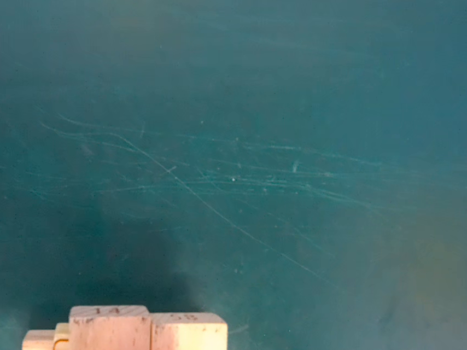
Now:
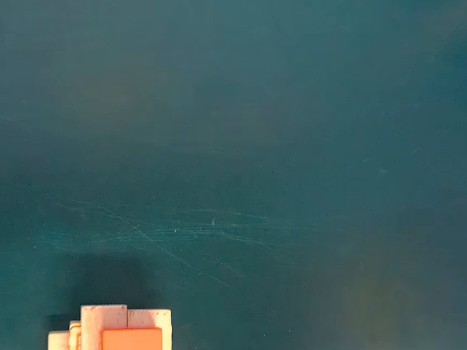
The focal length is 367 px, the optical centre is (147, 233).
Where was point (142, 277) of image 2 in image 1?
[176, 252]
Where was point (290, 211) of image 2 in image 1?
[418, 156]
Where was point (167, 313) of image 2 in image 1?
[220, 327]
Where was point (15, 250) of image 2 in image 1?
out of view
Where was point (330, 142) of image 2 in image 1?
out of view
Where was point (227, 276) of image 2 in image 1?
[308, 255]
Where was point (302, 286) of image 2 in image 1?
[421, 275]
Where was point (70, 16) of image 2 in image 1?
out of view
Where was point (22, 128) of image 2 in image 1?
out of view
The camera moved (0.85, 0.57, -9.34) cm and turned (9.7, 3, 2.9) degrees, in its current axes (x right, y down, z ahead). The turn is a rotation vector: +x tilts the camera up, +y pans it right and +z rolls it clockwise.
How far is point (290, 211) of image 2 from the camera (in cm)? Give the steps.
Same point in image 1: (418, 156)
Lens distortion: small
Without the rotation = (418, 156) rotated by (-9.7, -3, -2.9) degrees = (381, 209)
Parallax in x = 381 - 290 = 91 px
Pixels from centre = 381 - 147 = 234 px
Depth = (focal length * move right - pixels from centre * move ahead) / parallax = (367 * 0.85 - 234 * (-9.34)) / 91 = (311.95 - (-2185.56)) / 91 = 2497.51 / 91 = 27.4 cm
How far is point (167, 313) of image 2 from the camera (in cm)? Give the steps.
Same point in image 1: (220, 327)
Lens distortion: small, but non-square pixels can throw off triangulation
Depth ≈ 20.5 cm
